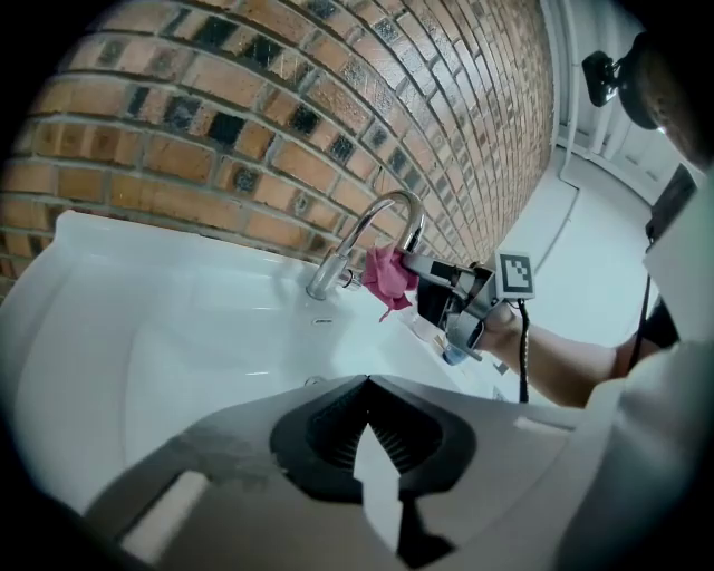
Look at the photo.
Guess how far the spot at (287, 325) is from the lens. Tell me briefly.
The z-distance from the camera to the spot at (287, 325) is 273 millimetres.
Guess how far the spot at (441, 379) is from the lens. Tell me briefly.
The z-distance from the camera to the spot at (441, 379) is 417 millimetres.
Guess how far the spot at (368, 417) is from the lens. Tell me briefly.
The z-distance from the camera to the spot at (368, 417) is 97 millimetres.
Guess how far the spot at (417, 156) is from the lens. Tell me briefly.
The z-distance from the camera to the spot at (417, 156) is 325 millimetres.
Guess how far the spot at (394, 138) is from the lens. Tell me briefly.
The z-distance from the camera to the spot at (394, 138) is 274 millimetres.
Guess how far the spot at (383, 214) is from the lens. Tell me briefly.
The z-distance from the camera to the spot at (383, 214) is 409 millimetres.
